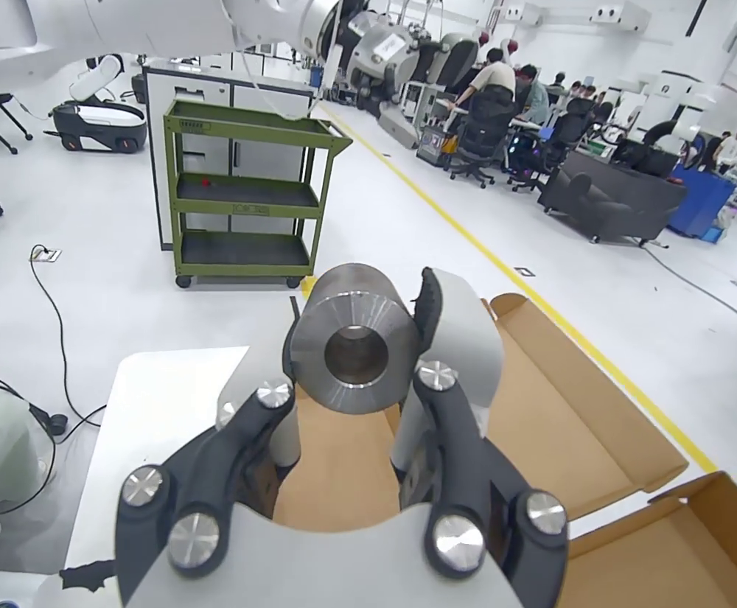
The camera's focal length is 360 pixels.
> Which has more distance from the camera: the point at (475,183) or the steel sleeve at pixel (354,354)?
The point at (475,183)
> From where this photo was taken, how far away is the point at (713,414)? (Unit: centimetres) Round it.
159 centimetres
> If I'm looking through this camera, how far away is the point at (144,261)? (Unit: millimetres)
1646 millimetres
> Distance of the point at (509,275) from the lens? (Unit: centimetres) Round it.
220 centimetres
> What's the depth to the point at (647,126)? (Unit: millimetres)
2658 millimetres
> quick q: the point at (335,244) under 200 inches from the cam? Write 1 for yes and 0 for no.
1
